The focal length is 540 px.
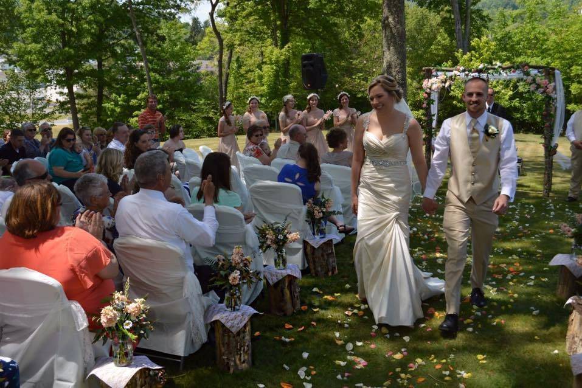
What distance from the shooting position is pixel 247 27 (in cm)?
3141

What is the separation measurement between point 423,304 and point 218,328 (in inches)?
91.1

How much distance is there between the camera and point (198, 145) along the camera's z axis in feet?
81.7

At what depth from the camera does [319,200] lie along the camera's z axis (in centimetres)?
643

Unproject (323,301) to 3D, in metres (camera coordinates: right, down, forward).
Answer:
(0.34, 1.14, 5.66)

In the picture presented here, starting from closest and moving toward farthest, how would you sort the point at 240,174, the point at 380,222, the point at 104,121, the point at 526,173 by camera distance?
the point at 380,222, the point at 240,174, the point at 526,173, the point at 104,121

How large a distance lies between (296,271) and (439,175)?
1642 millimetres

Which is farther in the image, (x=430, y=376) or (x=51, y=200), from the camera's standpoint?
(x=430, y=376)

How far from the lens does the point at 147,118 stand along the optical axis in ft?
36.2

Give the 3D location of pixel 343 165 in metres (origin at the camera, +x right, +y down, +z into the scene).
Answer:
(0.83, -0.45, 8.35)

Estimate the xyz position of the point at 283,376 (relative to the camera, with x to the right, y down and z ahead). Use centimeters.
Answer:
(-6, 143, 420)

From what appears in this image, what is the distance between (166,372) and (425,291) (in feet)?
8.95

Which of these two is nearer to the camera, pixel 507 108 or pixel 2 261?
pixel 2 261

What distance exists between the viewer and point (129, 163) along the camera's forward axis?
6.73 metres

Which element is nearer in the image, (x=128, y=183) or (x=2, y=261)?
(x=2, y=261)

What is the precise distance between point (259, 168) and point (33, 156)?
5050 millimetres

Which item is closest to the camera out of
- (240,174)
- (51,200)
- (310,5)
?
(51,200)

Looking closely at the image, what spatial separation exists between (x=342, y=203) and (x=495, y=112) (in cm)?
323

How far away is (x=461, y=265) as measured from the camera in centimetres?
471

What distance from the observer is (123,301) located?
3445 millimetres

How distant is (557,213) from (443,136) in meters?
5.87

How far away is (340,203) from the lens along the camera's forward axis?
7.57 meters

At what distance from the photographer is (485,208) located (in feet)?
15.6
